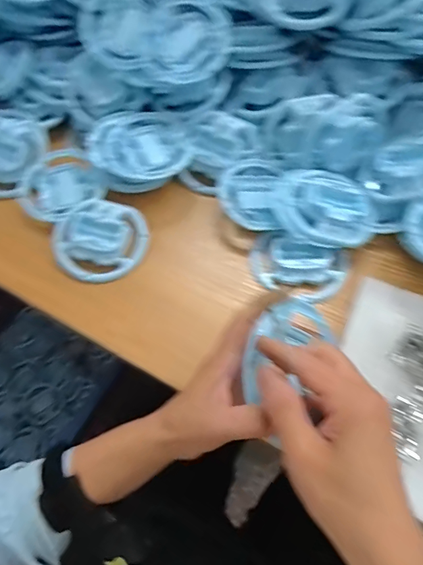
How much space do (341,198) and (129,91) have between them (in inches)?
11.95

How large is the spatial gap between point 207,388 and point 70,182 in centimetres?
34.3

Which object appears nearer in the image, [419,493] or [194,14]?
[419,493]

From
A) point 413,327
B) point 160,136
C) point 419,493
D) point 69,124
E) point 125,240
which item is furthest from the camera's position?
point 69,124

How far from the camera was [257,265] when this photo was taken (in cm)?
45.5

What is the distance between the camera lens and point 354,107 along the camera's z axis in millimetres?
457

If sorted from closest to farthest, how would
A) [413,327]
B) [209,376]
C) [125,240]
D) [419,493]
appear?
[209,376] < [419,493] < [413,327] < [125,240]

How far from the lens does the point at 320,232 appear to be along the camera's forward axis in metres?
0.435

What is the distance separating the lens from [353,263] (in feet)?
1.488

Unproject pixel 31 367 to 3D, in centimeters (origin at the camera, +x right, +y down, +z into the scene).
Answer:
(-49.3, 23.4, 104.7)

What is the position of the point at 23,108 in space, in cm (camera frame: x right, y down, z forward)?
(-25.6, -23.4, 53.5)

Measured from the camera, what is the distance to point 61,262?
0.448m

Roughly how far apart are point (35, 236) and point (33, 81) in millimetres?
211

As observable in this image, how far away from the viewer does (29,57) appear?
52.7 centimetres

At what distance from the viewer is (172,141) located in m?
0.499

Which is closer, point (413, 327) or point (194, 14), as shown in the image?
point (413, 327)

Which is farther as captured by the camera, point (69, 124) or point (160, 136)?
point (69, 124)

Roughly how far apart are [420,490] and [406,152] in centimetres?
34.2

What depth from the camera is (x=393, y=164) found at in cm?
45.8

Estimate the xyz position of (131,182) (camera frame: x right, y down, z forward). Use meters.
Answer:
(-0.100, -0.121, 0.488)

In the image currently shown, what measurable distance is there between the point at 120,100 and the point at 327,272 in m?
0.340

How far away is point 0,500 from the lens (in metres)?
0.278

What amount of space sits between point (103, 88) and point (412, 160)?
37.7 centimetres
